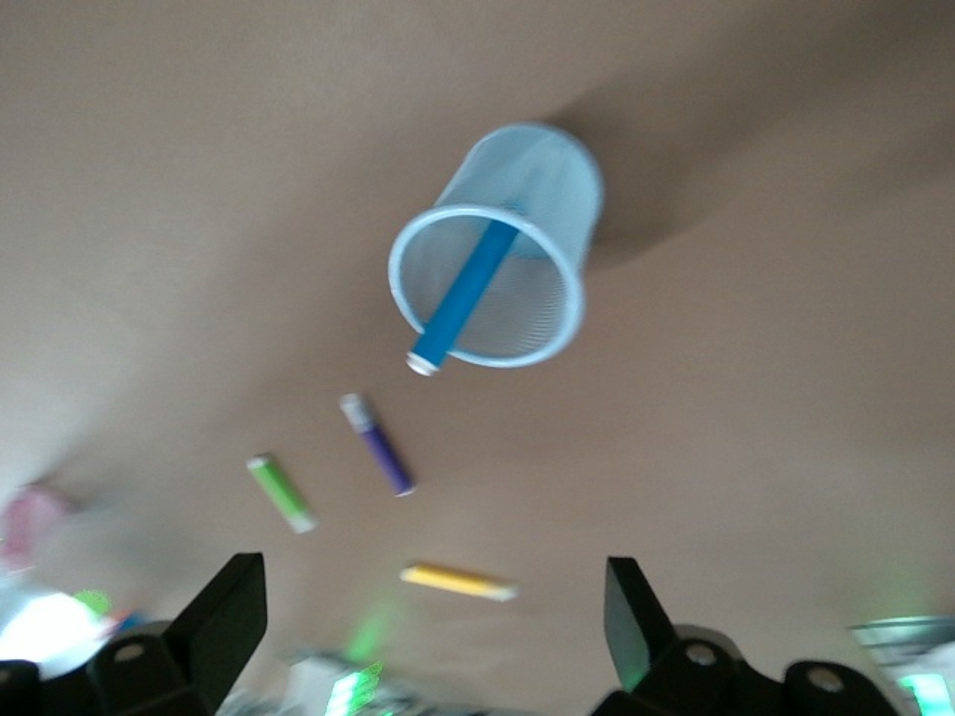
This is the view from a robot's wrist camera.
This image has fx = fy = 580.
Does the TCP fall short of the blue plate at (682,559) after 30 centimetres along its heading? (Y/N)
Blue plate not found.
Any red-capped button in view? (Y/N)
N.
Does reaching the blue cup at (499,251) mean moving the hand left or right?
right
